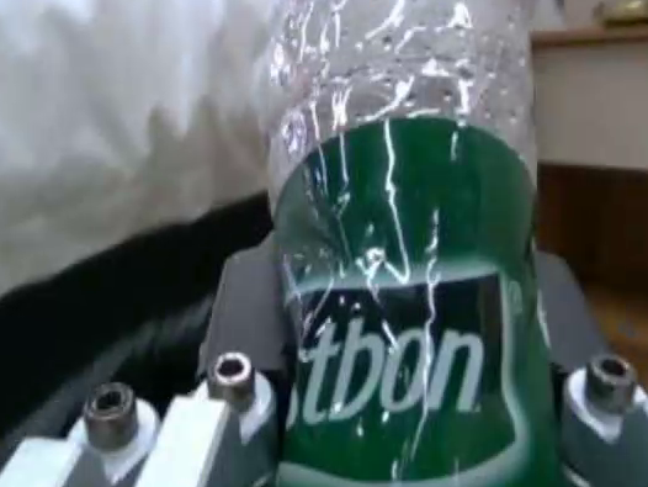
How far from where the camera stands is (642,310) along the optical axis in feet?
3.424

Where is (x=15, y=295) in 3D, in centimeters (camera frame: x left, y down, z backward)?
(25.9, 3.3, -50.3)

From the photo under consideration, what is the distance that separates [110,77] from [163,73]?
0.053 metres

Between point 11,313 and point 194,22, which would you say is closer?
point 11,313

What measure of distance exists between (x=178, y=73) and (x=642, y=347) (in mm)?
801

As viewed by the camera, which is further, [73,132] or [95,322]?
[95,322]

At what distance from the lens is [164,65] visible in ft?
1.877

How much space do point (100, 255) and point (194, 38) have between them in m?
0.184

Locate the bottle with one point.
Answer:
[405, 306]

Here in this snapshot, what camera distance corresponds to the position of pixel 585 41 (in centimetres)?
93.5

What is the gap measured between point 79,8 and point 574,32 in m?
0.743

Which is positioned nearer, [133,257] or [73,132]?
[73,132]

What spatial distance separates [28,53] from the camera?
1.603 ft

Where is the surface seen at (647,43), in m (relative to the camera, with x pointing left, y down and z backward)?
(-0.476, -0.221, -0.877)

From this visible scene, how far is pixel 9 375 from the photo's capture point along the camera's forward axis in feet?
1.684

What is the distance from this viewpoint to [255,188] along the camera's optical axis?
0.691m

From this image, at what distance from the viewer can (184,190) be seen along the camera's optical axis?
0.600m

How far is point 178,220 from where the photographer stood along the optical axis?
2.011 feet
